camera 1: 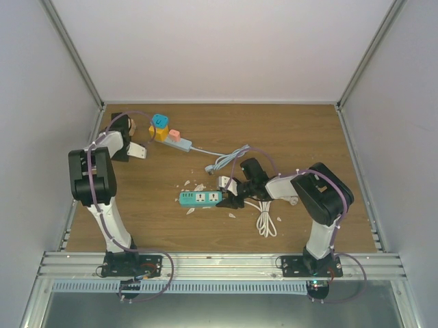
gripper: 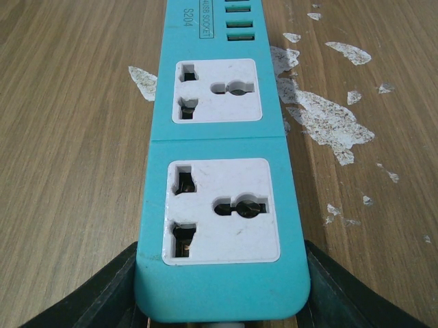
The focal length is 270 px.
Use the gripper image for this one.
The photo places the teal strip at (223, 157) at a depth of 0.091m.
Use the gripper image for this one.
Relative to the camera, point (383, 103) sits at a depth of 0.138m.
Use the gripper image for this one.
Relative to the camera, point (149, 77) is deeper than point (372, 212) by 0.045m.
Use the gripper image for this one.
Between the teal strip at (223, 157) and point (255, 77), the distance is 0.040m.
